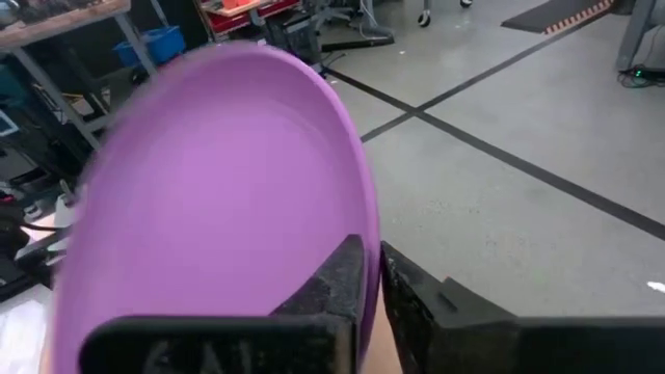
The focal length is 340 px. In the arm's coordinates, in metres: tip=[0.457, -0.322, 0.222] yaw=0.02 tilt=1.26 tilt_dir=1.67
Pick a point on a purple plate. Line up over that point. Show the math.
Purple plate: pixel (232, 196)
Spot straight below the gripper: (366, 245)
Offset right in the image ≈ -0.064 m
Offset up in the image ≈ 0.051 m
Image right, in the arm's axes = (cos(yaw), sin(yaw)) = (cos(0.02), sin(0.02)) = (1.000, 0.020)
Image up, in the arm's axes = (-sin(yaw), cos(yaw)) = (-0.020, 1.000)
Move = offset right * image right + offset up * image up = -0.064 * (1.000, 0.020) + 0.051 * (-0.020, 1.000) = (-0.065, 0.050) m
Goal = tip + move = (0.457, -0.322) + (-0.065, 0.050) = (0.392, -0.272) m
Distance to move = sqrt((-0.065)^2 + 0.050^2) = 0.082 m
Already lined up (within 0.02 m)? 0.082 >= 0.02, so no
